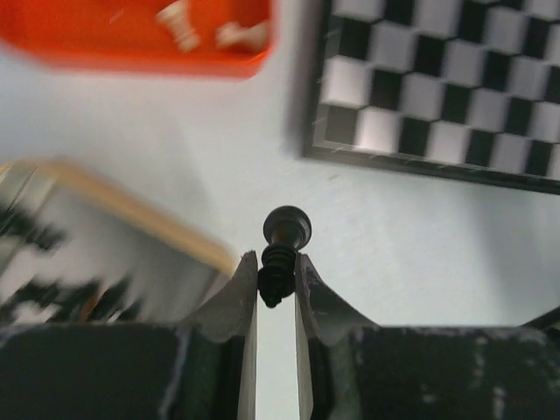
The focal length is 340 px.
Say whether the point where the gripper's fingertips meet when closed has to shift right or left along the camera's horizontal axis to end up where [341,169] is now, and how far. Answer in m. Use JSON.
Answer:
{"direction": "right", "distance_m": 0.056}

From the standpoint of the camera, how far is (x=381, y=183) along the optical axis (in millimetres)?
329

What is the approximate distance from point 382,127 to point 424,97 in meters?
0.047

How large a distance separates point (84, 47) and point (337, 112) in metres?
0.203

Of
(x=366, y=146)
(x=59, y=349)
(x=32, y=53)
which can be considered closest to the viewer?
(x=59, y=349)

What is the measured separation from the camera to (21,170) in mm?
222

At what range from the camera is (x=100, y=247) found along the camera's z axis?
28.2cm

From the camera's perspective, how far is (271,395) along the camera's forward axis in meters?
0.345

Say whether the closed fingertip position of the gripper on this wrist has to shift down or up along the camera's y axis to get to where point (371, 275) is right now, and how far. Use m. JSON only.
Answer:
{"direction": "down", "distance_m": 0.045}

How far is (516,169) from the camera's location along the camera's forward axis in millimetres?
334

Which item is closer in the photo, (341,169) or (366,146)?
(366,146)

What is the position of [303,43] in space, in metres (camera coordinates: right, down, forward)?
(0.017, -0.145, 0.292)

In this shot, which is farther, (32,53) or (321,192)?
(321,192)

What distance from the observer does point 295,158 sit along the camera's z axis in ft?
1.011

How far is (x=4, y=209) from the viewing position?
255 mm

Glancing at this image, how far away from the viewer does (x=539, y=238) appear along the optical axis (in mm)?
380

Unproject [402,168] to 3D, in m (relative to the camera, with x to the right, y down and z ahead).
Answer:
(0.109, -0.040, 0.309)

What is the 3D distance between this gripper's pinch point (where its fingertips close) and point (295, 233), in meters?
0.021

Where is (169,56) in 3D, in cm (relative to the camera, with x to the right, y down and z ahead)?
(-7.5, -10.3, 22.4)

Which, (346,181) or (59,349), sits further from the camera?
(346,181)

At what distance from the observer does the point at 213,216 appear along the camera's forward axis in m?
0.302

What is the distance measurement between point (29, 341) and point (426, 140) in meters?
0.325

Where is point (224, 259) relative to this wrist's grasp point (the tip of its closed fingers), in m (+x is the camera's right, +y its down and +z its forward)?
(-0.045, 0.020, 0.123)

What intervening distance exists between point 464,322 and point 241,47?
364mm

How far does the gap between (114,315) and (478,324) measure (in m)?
0.380

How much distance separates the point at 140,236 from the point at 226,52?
168 mm

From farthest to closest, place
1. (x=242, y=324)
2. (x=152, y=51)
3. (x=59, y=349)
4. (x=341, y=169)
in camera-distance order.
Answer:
(x=341, y=169), (x=152, y=51), (x=242, y=324), (x=59, y=349)
